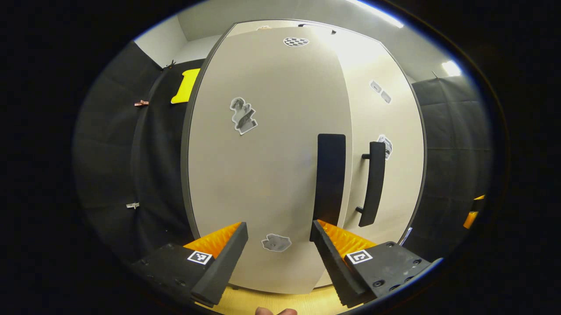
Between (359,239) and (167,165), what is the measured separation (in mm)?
893

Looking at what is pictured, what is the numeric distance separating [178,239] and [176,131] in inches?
31.99

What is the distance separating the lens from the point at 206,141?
0.657 feet

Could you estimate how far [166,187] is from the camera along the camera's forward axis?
2.006 ft

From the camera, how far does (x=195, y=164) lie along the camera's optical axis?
0.659ft

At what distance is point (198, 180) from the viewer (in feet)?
0.660

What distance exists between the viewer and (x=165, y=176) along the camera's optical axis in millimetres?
609

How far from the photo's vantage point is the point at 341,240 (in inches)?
3.79

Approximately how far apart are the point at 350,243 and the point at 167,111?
997mm

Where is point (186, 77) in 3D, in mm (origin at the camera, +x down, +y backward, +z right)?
(-620, -619, -621)

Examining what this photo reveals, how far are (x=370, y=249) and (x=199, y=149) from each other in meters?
0.258

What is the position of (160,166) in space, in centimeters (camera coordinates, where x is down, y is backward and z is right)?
(5.0, -59.8, -70.5)

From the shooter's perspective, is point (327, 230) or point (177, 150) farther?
point (177, 150)

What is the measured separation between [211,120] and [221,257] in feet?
0.690

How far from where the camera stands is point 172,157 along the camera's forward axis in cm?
62.5

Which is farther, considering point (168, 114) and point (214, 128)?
point (168, 114)

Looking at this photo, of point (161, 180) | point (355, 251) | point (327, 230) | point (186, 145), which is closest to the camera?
point (355, 251)

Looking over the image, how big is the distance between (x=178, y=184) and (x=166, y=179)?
0.088 metres

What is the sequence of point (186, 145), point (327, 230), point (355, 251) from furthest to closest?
point (186, 145) > point (327, 230) > point (355, 251)

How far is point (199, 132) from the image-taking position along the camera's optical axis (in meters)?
0.200

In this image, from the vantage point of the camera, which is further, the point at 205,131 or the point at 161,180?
the point at 161,180

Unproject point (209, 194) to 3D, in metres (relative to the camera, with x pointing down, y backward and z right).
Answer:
(0.066, -0.202, -0.116)

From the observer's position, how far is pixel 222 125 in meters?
0.199
